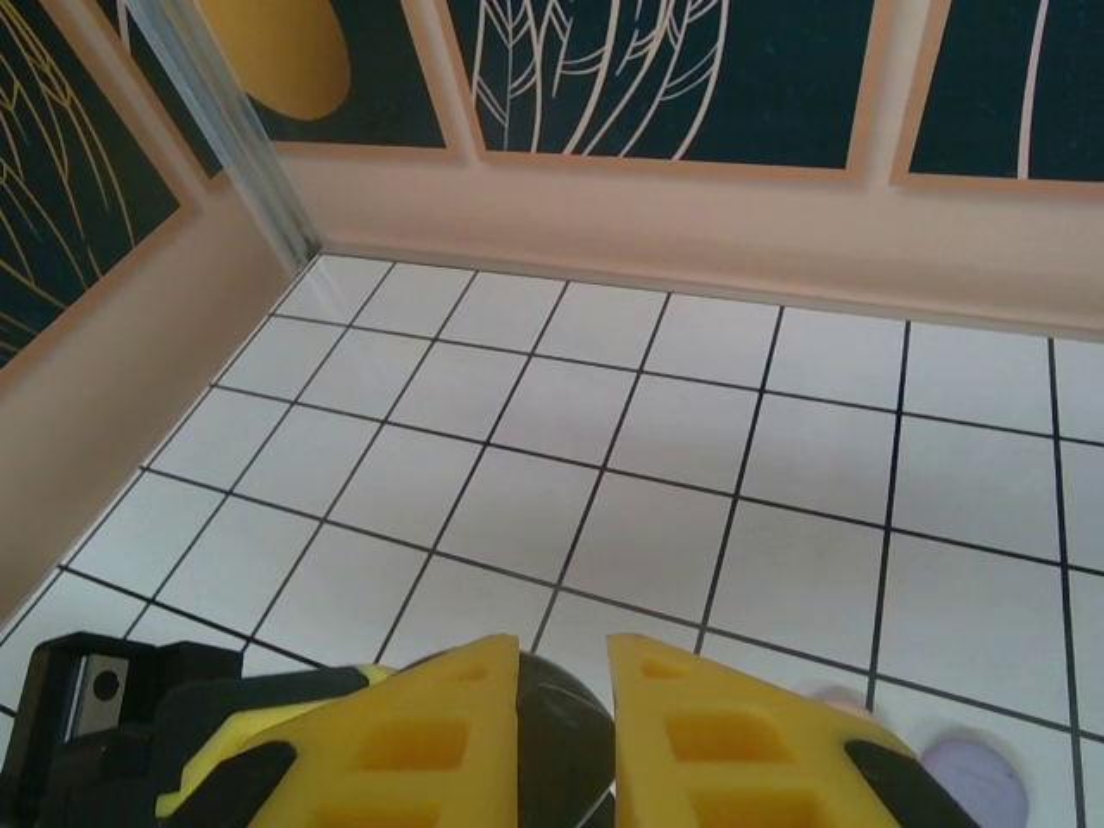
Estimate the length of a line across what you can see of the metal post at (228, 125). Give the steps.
True span ≈ 5.7 cm
Edges: (205, 140), (254, 111)
Apparent span = √((254 − 205)² + (140 − 111)²) = 57 px
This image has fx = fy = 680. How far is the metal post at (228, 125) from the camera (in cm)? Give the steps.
Depth = focal length × true span ÷ apparent span = 680 × 5.7 ÷ 57 = 68.0 cm
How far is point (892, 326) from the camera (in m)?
0.55
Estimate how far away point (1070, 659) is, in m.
0.38
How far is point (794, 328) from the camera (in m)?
0.57
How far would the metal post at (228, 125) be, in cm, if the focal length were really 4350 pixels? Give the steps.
Depth = focal length × true span ÷ apparent span = 4350 × 5.7 ÷ 57 = 435.0 cm
